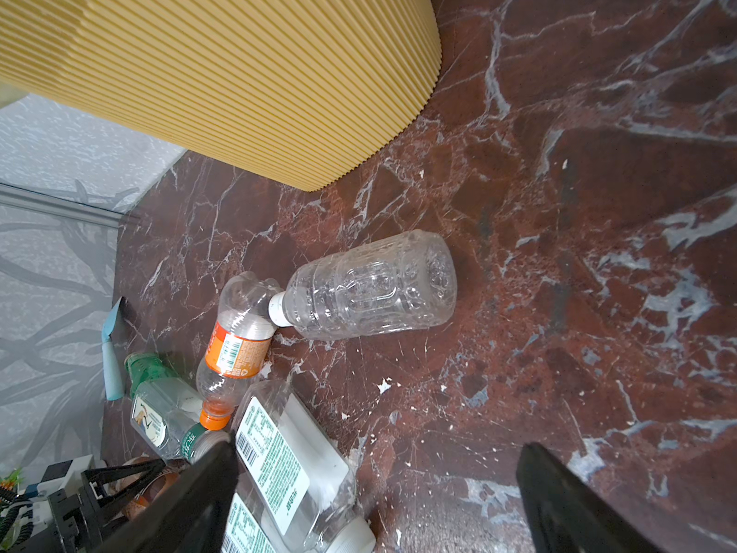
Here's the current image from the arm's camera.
The orange-label bottle: still ahead of the fingertips after they advance 37 centimetres in the direction they face? -> no
How far do the fingertips need to slide left or right to match up with the orange-label bottle? -> It comes to 13.0 centimetres to the left.
